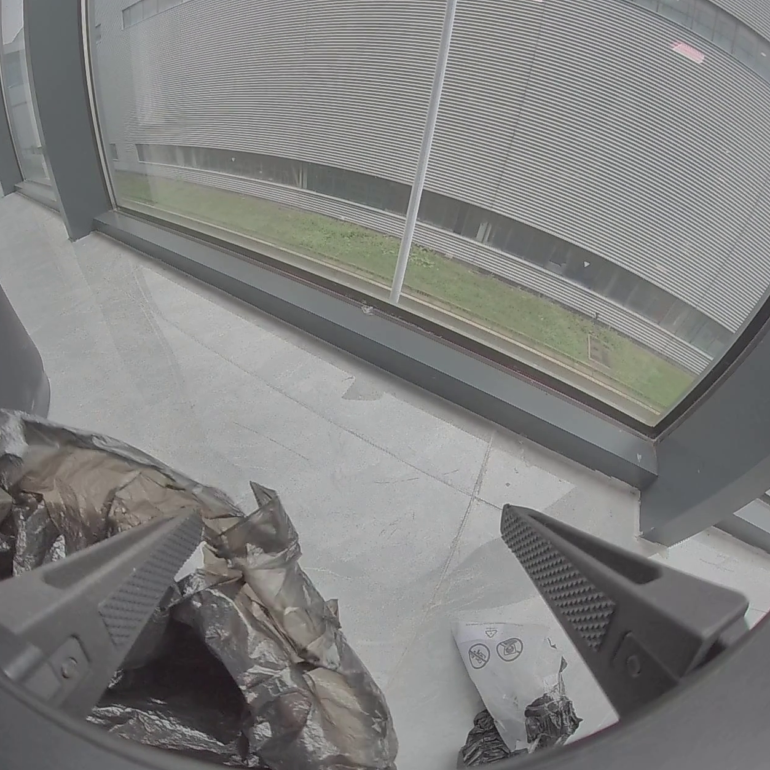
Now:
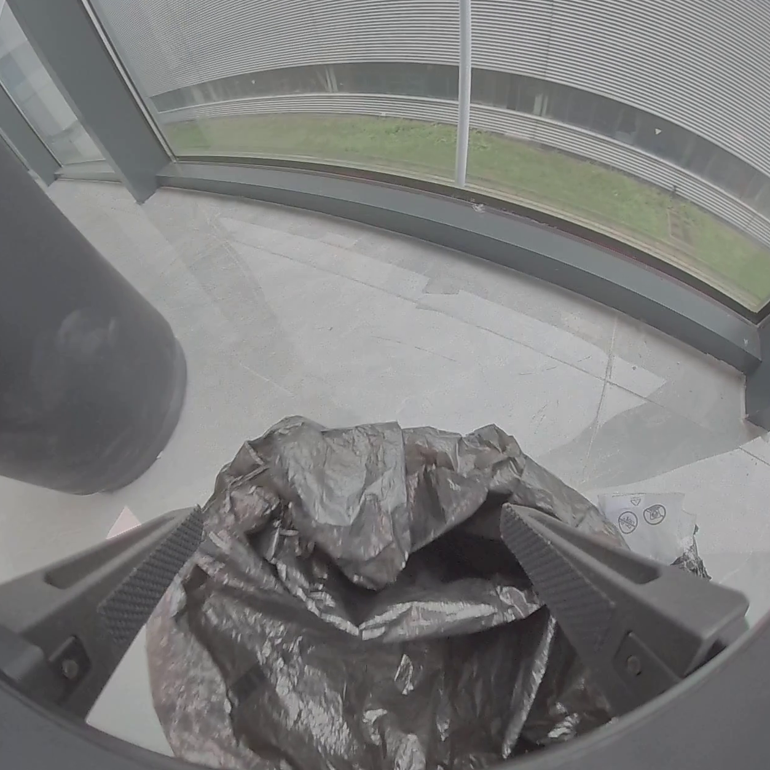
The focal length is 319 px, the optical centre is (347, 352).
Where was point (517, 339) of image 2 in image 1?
[380, 445]
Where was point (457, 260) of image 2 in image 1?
[337, 357]
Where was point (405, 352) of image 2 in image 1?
[258, 442]
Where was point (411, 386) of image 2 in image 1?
[254, 479]
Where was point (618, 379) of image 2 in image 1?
[487, 495]
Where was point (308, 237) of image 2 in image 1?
[202, 311]
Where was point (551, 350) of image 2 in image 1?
[415, 460]
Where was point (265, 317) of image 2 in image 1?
[134, 380]
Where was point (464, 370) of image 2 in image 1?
[315, 471]
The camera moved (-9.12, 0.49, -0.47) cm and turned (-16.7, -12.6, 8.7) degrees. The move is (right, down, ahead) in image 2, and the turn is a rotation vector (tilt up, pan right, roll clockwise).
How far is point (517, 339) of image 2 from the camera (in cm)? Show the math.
Same point in image 1: (380, 445)
Lens distortion: too large to triangulate
Depth by eye ≈ 40.1 cm
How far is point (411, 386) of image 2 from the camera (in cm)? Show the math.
Same point in image 1: (254, 479)
Lens distortion: too large to triangulate
Depth by eye ≈ 39.6 cm
